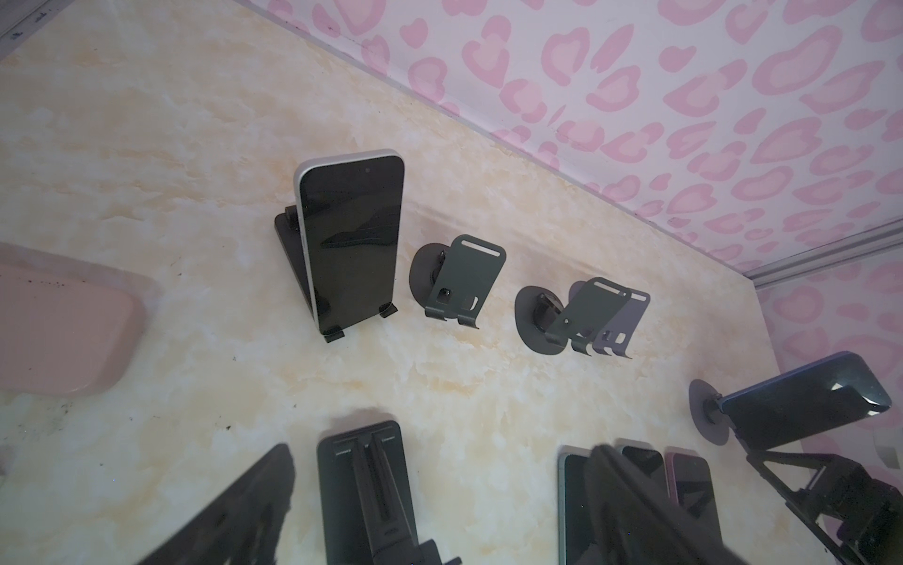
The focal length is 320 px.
approach-axis distance from the jaw tips to the white-edged phone at pixel column 349, row 239: 5.9 in
hand lateral shift for the black stand at pixel column 288, row 244: 5.5 in left
fingers to the black stand at pixel column 288, row 244 forward along the approach axis: 8.8 in
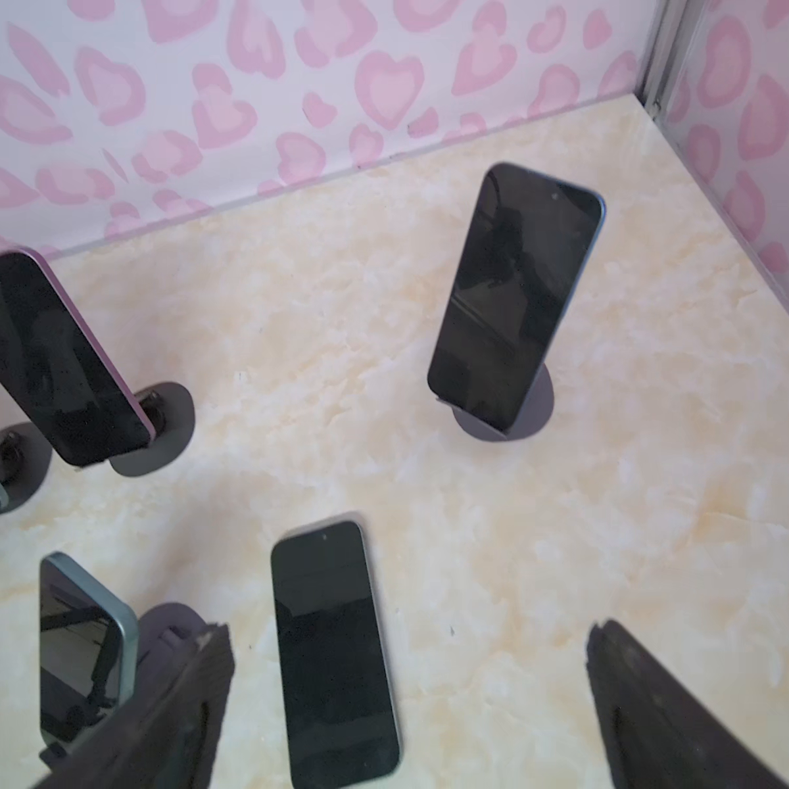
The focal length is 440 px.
approach-axis distance from the jaw tips to the flat phone at pixel column 331, row 649: 5.1 in
hand lateral shift for the flat phone at pixel column 331, row 649: 1.9 in left
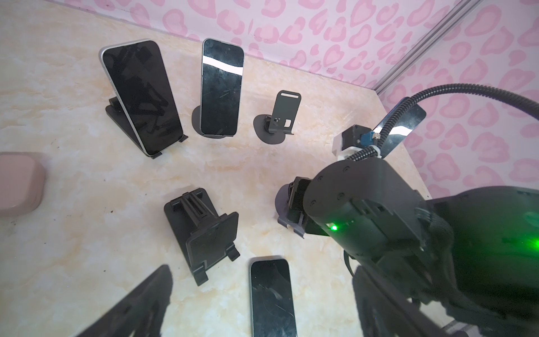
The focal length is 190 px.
approach-axis distance from the jaw tips to the empty purple stand at pixel column 281, row 201: 10.1 in
hand lateral shift for the empty purple stand at pixel column 281, row 201: 1.7 in right
